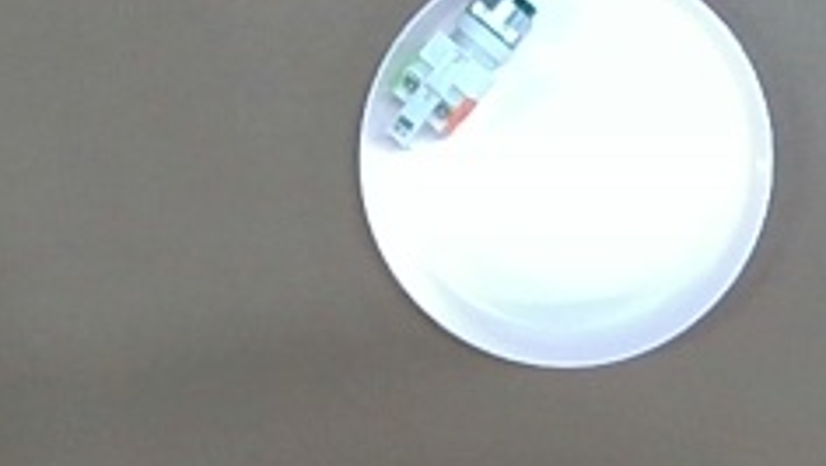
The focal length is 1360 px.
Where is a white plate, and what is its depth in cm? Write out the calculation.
Position in the image: (586, 211)
Opposite edges: (362, 159), (771, 159)
Size in the image = 771 - 362 = 409 px
True size: about 18.4 cm
Depth = focal length * true size / size in the image = 1360 * 18.4 / 409 = 61.2 cm
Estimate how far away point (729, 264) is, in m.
0.613
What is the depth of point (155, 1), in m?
0.615
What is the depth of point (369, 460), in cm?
64.5
